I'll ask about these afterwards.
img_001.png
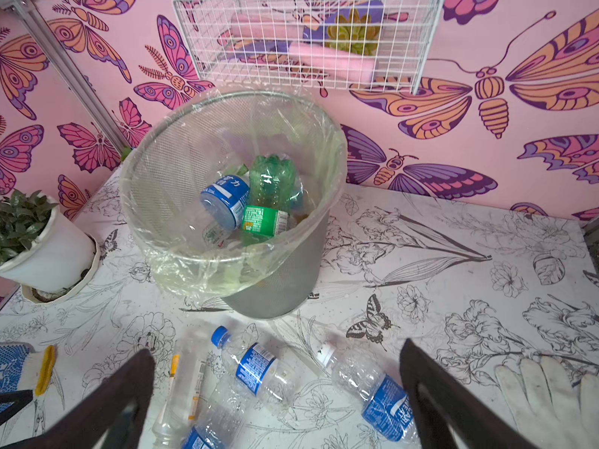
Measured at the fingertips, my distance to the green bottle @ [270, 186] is 24 centimeters.
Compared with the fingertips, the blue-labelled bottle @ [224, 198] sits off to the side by 7 centimeters left.
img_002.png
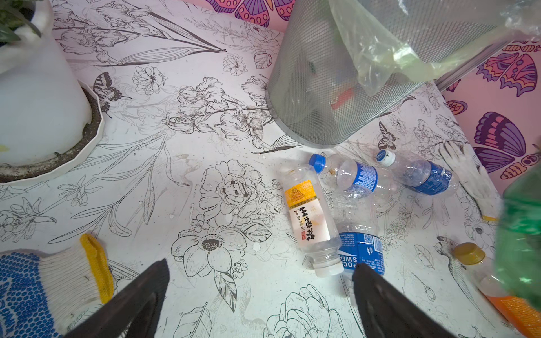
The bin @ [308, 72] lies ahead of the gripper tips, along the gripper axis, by 25 centimeters.
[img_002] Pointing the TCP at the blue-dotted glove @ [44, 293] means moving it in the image down.
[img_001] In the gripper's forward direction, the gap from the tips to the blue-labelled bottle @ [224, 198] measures 24 centimeters.
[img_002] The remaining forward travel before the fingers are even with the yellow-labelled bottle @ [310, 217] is 16 centimeters.
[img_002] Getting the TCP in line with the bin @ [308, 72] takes 7 centimeters right and 8 centimeters up.
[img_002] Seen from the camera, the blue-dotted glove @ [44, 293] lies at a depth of 20 centimeters.
